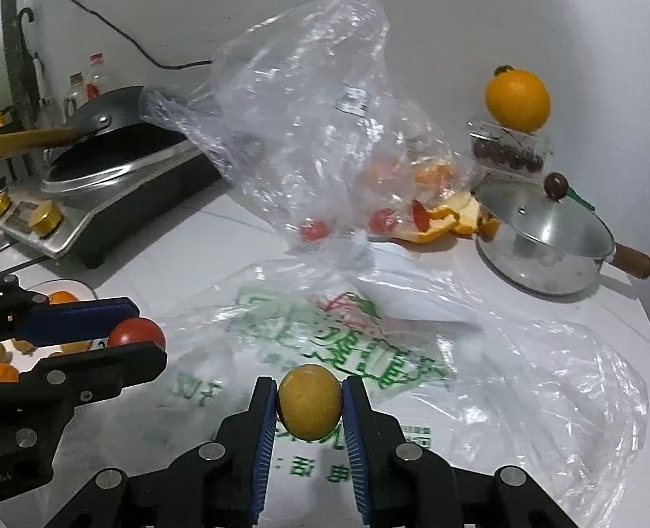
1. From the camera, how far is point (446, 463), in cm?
7.0
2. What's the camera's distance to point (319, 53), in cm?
29.9
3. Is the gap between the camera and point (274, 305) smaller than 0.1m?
no
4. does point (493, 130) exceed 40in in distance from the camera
no
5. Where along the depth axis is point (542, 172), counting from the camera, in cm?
41.5
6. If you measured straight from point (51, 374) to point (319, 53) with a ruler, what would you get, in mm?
339
